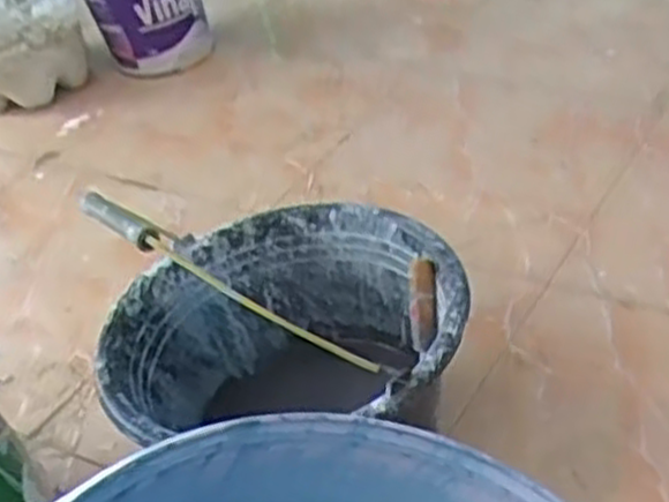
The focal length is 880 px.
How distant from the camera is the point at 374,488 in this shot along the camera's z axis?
0.380 m

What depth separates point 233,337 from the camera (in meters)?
0.880

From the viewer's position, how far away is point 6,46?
57.93 inches

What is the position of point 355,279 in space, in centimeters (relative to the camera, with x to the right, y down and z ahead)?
(2.3, 2.9, 87.4)

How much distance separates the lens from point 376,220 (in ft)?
2.689

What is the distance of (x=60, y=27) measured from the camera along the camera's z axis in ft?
5.017

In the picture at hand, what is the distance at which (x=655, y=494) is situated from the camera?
2.364 ft

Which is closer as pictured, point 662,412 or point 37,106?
point 662,412

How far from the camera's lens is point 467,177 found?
115.7cm

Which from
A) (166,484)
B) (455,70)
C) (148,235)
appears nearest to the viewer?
(166,484)

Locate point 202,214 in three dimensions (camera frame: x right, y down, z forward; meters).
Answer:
(-0.166, -0.043, 1.237)

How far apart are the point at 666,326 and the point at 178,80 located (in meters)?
0.917

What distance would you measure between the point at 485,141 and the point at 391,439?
0.901m

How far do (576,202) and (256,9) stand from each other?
2.947 ft

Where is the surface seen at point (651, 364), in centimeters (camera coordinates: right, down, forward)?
(31.8, 11.1, 84.8)

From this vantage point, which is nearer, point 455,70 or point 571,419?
point 571,419

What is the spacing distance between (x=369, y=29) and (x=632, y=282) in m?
0.786

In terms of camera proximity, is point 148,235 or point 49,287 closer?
point 148,235

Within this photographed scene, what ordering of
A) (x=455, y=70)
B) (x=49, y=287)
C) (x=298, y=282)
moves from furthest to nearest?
1. (x=455, y=70)
2. (x=49, y=287)
3. (x=298, y=282)

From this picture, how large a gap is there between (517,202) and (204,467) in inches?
32.02

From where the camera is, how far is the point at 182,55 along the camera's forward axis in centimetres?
158.5

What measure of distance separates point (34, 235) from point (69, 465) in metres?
0.409

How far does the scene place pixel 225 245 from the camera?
86.3 cm
